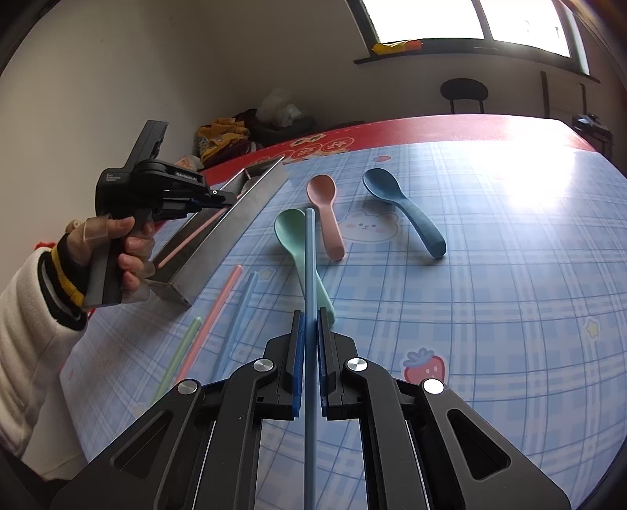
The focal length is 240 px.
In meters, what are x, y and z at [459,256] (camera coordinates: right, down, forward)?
(0.117, -0.003, 0.163)

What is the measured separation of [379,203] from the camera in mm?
251

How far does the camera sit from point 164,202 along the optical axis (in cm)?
23.0

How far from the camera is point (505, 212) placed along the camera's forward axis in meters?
0.171

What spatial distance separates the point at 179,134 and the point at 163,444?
124.8 centimetres

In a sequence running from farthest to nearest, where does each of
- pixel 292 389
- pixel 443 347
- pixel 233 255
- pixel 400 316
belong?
pixel 233 255 > pixel 400 316 > pixel 443 347 > pixel 292 389

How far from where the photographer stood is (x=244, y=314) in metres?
0.202

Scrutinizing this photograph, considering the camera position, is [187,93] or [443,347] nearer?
[443,347]

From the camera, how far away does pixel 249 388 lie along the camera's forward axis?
67 millimetres

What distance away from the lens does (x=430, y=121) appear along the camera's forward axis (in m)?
0.415

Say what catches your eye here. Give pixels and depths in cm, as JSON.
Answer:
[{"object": "green spoon", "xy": [292, 235], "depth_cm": 24.2}, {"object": "checked mat", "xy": [490, 294], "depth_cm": 13.0}, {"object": "blue chopstick", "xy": [310, 267], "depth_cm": 14.6}]

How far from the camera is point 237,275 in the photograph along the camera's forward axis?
0.793ft

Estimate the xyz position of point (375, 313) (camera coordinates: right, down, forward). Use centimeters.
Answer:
(4.5, 3.6, 15.8)

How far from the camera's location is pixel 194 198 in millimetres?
262

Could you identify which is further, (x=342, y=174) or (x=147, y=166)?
(x=342, y=174)

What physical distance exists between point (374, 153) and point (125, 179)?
0.351 m

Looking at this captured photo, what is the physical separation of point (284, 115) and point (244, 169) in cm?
80.4

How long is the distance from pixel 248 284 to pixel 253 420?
0.167 meters
